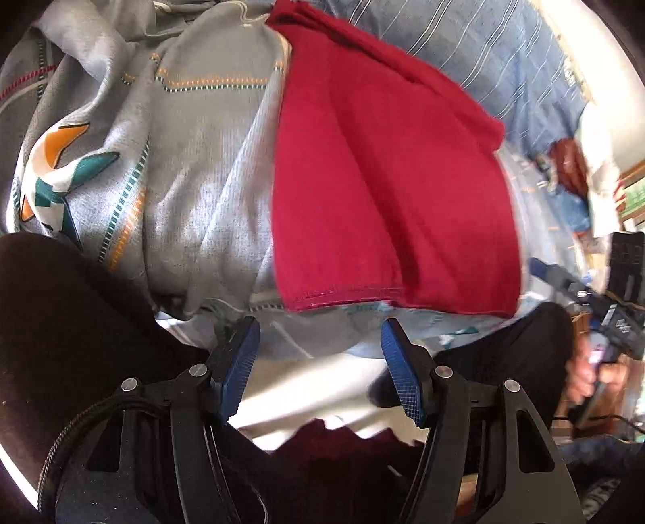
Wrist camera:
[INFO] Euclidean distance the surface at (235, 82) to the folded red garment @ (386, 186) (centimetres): 14.3
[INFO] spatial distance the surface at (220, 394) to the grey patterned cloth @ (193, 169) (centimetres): 11.7
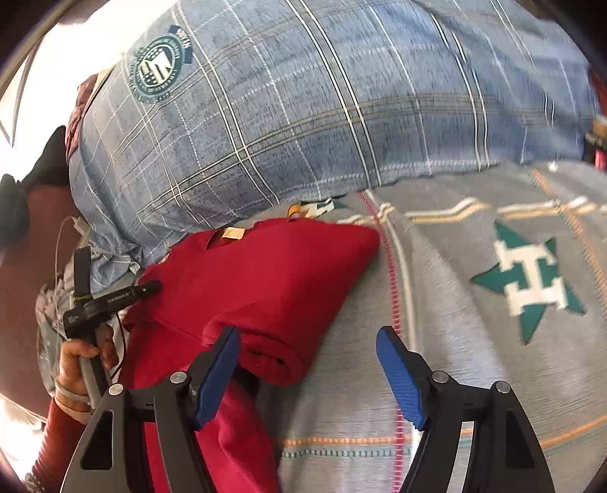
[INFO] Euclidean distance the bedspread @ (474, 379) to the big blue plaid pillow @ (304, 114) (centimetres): 31.8
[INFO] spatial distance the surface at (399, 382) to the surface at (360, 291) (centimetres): 12.2
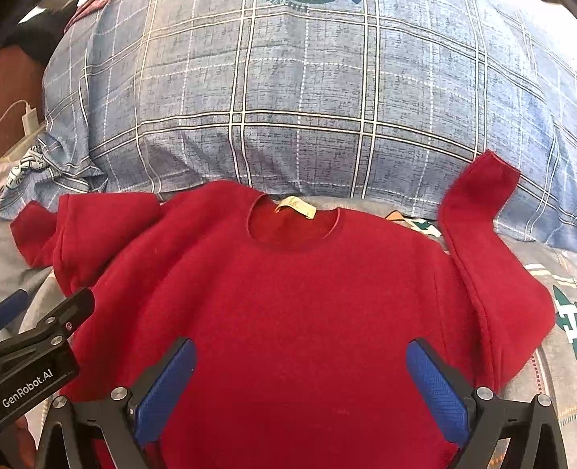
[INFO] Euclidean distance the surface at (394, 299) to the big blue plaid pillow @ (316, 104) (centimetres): 22.4
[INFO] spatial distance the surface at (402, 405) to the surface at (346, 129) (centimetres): 27.5
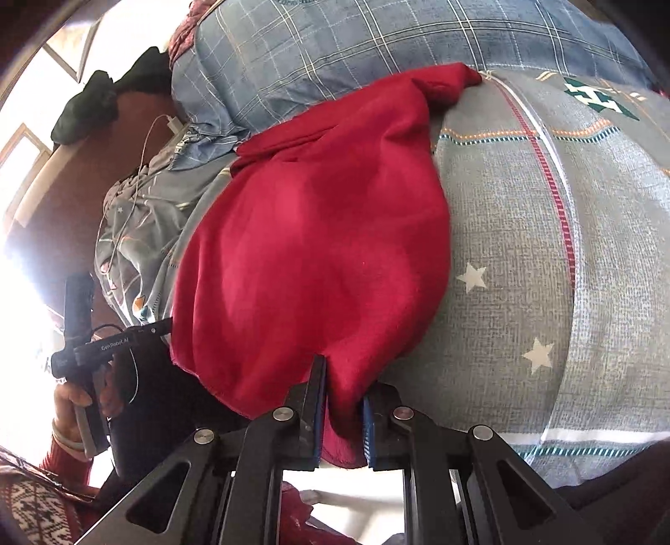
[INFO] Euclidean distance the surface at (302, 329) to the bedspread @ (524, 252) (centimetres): 13.6
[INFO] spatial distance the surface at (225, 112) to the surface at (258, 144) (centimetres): 32.1
